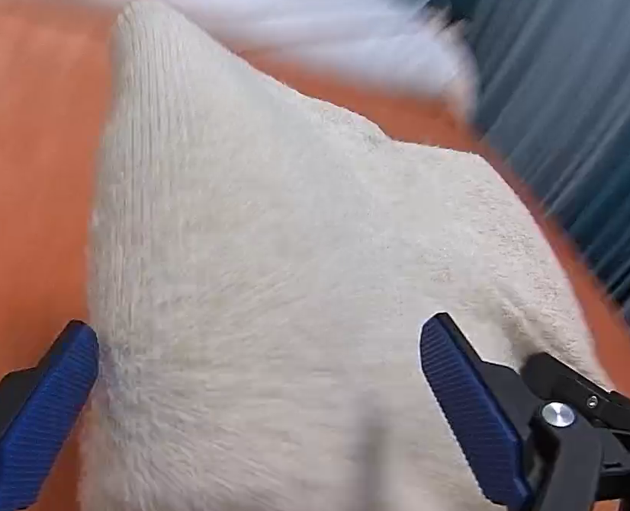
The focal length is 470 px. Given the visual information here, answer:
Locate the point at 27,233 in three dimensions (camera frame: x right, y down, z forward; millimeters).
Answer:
(-275, -15, 392)

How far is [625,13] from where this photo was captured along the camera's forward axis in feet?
4.78

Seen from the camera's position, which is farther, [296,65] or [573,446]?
[296,65]

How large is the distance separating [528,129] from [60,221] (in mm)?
1964

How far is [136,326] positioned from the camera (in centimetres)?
12.1

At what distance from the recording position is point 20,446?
6.9cm

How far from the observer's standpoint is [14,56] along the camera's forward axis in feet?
1.86

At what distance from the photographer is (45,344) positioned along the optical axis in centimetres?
33.1

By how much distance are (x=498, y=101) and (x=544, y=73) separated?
0.909 ft

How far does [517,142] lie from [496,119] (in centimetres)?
17.7

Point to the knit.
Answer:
[258, 292]

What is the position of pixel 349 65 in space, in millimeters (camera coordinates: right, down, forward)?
(103, -509, 1201)

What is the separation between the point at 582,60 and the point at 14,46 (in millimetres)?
2011

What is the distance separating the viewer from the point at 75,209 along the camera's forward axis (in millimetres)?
448

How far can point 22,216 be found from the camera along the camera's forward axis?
40.0cm

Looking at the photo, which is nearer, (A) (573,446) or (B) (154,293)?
(A) (573,446)

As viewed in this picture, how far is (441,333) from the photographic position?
4.52 inches
